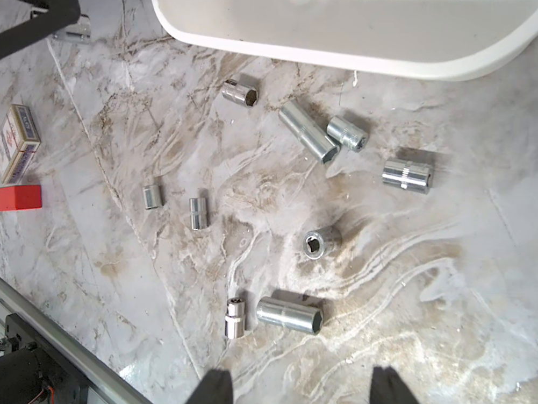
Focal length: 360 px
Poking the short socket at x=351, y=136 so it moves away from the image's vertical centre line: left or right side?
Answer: Left.
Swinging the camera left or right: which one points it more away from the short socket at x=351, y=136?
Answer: Left.
